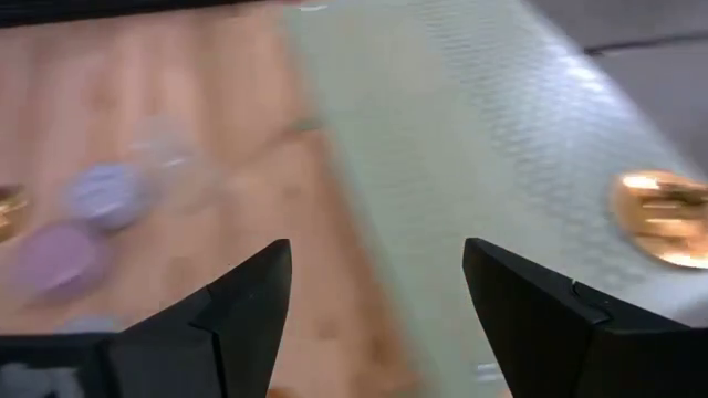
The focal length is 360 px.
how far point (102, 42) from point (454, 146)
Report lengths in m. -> ~0.492 m
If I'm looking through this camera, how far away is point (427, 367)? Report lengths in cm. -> About 30.6 cm from the camera.
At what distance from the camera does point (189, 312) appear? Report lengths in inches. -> It's 2.5 in away.
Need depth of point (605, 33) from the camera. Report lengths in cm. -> The depth is 210.9 cm.
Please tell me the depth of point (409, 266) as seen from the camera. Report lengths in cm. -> It's 35.2 cm away.
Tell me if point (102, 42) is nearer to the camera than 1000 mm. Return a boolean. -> True
